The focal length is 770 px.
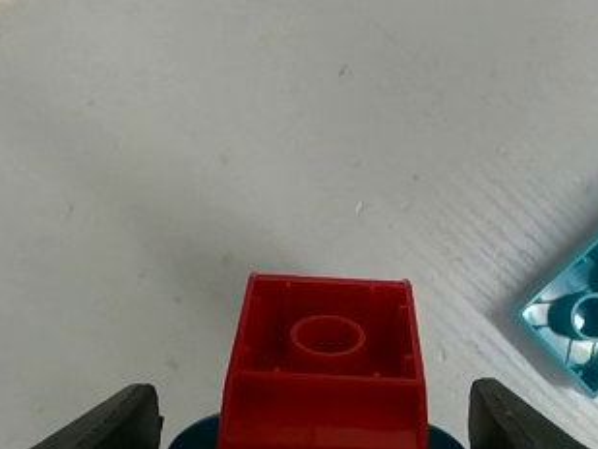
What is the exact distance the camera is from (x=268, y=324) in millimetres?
143

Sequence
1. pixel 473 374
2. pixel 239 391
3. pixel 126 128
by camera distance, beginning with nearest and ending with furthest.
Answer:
pixel 239 391
pixel 473 374
pixel 126 128

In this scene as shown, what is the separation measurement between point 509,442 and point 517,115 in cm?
14.0

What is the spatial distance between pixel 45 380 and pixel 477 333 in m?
0.13

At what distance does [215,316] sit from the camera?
232mm

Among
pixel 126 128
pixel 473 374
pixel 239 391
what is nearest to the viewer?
pixel 239 391

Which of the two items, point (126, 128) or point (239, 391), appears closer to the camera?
point (239, 391)

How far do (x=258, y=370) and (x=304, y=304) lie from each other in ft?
0.10

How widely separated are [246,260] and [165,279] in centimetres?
2.6

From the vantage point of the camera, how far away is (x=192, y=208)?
0.24 m

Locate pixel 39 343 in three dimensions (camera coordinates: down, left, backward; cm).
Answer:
(3.7, 8.0, -23.7)

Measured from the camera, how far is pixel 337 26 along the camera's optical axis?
0.24 meters

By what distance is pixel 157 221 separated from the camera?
0.24m

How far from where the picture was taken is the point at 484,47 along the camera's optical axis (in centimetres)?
23.2

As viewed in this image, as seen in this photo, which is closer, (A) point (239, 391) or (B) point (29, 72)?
(A) point (239, 391)

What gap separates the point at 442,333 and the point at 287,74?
91mm

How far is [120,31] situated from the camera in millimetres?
245

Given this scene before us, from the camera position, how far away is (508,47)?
9.10 inches

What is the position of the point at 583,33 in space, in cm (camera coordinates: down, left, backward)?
(-5.7, -8.5, -22.9)

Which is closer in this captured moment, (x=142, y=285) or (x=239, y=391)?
(x=239, y=391)

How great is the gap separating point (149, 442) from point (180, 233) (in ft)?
0.34

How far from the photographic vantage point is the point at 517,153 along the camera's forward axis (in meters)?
0.23

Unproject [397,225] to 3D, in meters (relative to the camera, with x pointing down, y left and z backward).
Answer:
(0.001, -0.030, -0.229)
